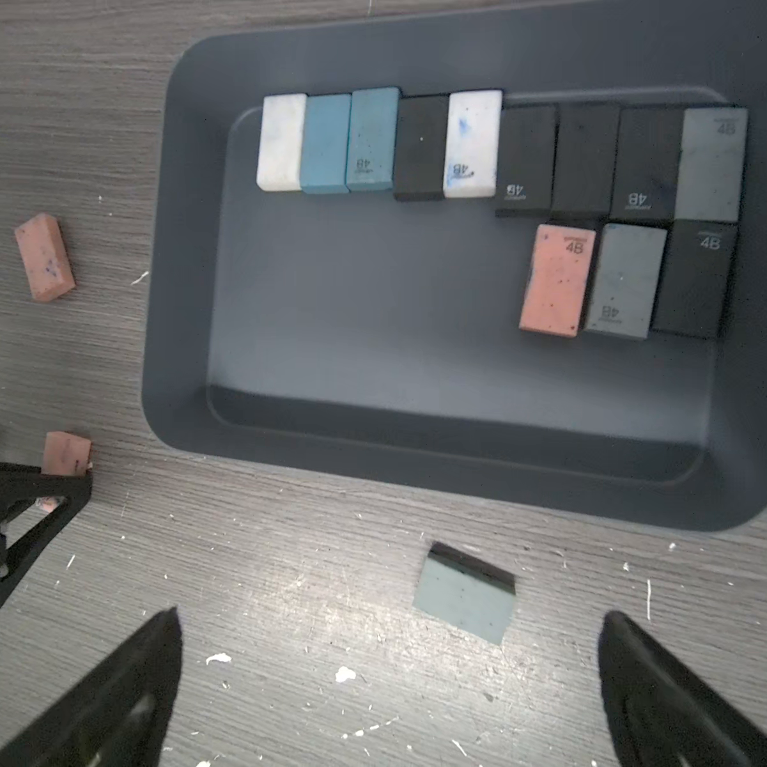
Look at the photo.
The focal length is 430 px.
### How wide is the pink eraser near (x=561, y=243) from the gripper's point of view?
roughly 25 mm

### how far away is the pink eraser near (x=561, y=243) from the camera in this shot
192 mm, roughly.

